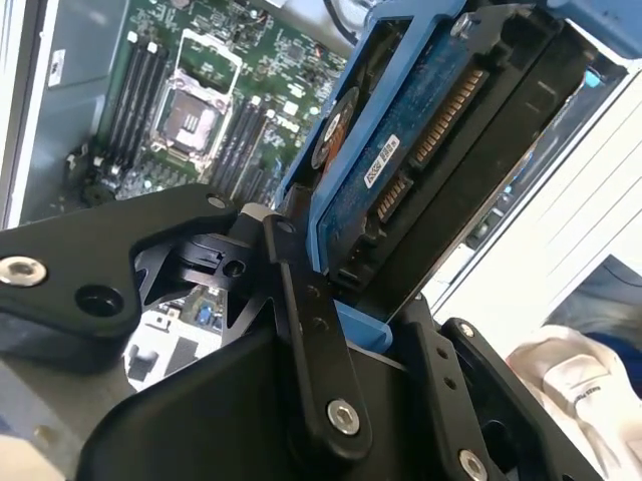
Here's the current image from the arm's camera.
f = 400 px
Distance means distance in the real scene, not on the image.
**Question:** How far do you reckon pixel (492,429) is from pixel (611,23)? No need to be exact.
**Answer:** 92 mm

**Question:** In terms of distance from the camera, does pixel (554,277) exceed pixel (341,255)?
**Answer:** Yes

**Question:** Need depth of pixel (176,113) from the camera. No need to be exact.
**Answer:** 447 mm

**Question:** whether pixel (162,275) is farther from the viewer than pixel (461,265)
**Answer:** No

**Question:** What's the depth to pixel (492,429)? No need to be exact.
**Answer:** 97 mm

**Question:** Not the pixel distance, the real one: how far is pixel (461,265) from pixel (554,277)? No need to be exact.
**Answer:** 313 mm

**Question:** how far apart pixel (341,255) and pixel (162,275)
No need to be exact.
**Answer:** 45 mm

